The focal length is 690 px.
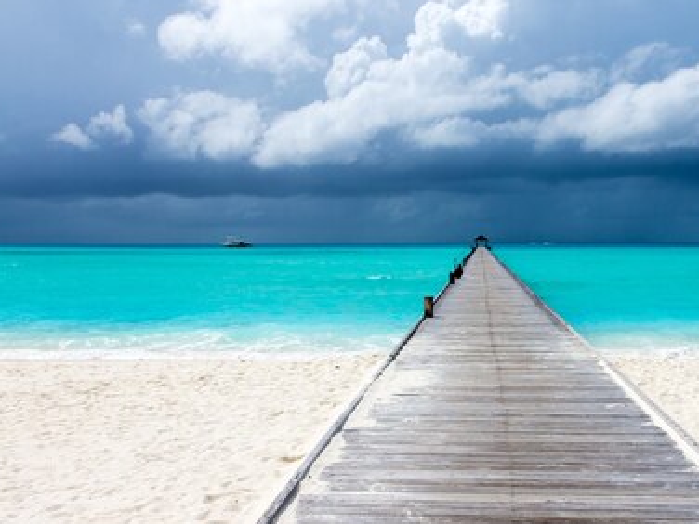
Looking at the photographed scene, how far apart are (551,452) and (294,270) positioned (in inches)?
2786

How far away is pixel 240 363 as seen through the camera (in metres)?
16.1

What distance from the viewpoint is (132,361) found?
16905 mm

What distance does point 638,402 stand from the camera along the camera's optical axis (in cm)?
759

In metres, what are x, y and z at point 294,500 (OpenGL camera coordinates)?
(-0.40, -1.76, -5.04)

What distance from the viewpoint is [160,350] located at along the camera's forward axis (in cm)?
1940

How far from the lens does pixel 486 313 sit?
17584 millimetres

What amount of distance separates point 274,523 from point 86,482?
3.87 m

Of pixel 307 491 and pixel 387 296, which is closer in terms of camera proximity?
pixel 307 491

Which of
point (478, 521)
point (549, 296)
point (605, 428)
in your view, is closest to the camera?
point (478, 521)

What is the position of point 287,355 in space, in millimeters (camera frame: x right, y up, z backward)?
(-1560, -2425, -17812)

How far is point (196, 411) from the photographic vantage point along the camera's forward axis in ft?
36.1

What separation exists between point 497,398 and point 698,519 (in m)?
3.83

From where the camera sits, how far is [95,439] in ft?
31.3

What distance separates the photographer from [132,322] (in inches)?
1046

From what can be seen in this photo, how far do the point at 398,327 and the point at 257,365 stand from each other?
8.40 meters

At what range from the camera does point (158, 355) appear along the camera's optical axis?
18.2m

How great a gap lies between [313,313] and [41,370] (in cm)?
1452

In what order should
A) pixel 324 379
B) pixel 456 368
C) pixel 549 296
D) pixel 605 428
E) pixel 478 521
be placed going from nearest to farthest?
pixel 478 521 → pixel 605 428 → pixel 456 368 → pixel 324 379 → pixel 549 296

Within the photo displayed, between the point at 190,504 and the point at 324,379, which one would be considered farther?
the point at 324,379

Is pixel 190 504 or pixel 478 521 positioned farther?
pixel 190 504

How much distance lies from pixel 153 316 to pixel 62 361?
11.5 metres

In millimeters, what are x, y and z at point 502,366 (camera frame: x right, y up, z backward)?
(2335, -1602, -10207)
